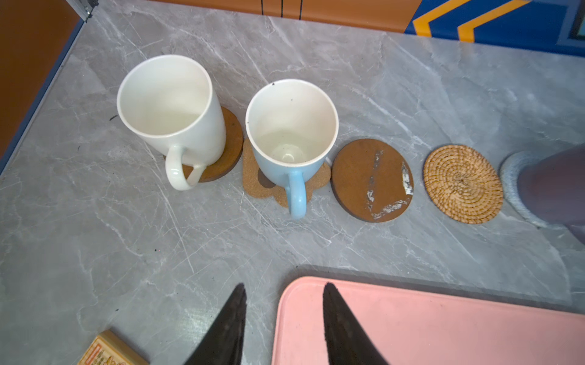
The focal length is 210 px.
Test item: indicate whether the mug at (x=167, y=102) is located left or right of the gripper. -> left
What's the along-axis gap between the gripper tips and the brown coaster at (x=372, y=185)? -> 175 millimeters
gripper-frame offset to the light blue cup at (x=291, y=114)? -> right: 10 millimeters, then up: 45 millimeters, then forward: 175 millimeters
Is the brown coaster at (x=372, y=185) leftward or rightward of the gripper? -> right
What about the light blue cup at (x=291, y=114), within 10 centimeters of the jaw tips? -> no
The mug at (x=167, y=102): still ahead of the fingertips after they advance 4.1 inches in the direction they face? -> yes
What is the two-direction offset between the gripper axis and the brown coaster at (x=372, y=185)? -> right: 118 millimeters, then down: 41 millimeters
